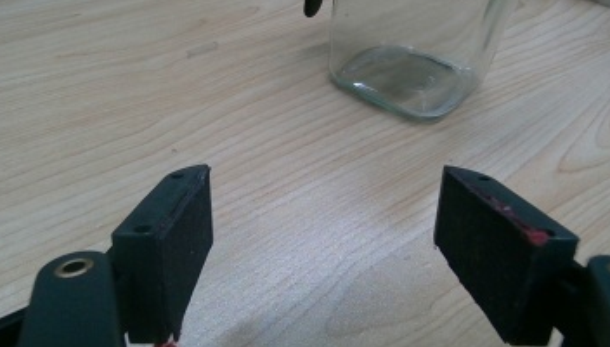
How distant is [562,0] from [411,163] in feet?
0.792

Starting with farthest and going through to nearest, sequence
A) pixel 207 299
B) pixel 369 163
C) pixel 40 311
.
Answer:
pixel 369 163 → pixel 207 299 → pixel 40 311

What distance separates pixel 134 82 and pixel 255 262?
138mm

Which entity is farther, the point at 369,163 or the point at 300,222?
the point at 369,163

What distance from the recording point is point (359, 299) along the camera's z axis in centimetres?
12.5

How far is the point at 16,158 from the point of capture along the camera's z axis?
165mm

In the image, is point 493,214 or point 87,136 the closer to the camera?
point 493,214

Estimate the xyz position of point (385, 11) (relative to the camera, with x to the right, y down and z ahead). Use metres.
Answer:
(0.037, -0.074, 0.172)

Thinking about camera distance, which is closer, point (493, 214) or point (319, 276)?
point (493, 214)

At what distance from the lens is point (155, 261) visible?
65 millimetres

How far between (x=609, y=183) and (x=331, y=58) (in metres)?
0.140

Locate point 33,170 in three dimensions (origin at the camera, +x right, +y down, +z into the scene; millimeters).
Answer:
(-119, -1, 160)

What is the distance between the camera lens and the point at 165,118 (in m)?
0.187

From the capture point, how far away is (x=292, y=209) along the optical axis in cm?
15.0

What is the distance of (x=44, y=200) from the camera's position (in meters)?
0.149

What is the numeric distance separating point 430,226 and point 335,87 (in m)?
0.098

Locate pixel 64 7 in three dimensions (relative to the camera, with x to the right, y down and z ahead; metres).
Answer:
(-0.181, -0.125, 0.274)

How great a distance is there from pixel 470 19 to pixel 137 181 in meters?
0.161

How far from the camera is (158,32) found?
0.251 m

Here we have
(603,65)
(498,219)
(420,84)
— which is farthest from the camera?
(603,65)

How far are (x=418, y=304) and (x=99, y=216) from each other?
123 mm

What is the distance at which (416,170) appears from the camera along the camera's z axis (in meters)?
0.167

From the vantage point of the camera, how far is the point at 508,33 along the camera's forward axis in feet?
0.853
